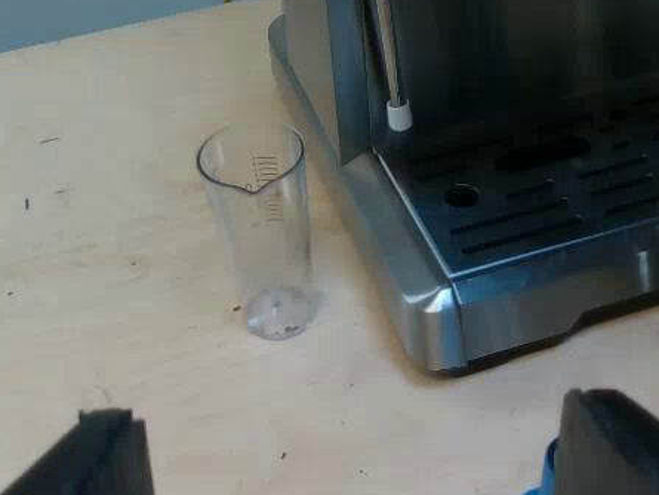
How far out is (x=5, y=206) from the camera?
0.60m

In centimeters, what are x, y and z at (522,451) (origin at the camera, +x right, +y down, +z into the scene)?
(9.2, 9.8, 43.1)

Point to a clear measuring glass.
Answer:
(258,230)

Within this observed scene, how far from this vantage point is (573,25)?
1.653 feet

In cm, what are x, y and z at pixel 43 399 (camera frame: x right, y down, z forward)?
(-15.2, 8.1, 48.0)

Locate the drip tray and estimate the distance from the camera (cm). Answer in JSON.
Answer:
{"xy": [613, 181], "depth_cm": 48.0}

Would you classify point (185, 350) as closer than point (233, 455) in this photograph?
No

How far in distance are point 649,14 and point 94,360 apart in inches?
14.44

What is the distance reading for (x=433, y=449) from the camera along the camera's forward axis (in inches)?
17.13

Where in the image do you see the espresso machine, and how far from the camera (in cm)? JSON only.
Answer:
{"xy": [542, 110], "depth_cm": 53.1}

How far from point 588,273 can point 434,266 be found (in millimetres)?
76

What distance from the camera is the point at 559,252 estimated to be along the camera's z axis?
0.45 meters

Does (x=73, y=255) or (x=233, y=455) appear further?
(x=73, y=255)

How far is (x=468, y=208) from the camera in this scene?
1.560ft

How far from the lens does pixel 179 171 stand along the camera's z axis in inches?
24.22

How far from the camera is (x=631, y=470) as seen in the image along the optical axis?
9.4cm

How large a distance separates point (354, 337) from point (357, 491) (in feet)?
0.32

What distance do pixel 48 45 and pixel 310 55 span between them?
32.3 centimetres

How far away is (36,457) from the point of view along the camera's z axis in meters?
0.45

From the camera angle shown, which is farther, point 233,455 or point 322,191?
point 322,191
